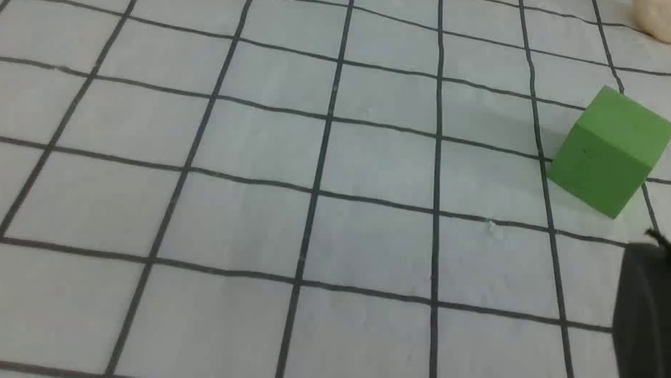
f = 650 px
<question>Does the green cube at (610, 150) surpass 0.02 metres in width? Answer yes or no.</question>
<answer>yes</answer>
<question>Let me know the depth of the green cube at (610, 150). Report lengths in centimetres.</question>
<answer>about 26 centimetres</answer>
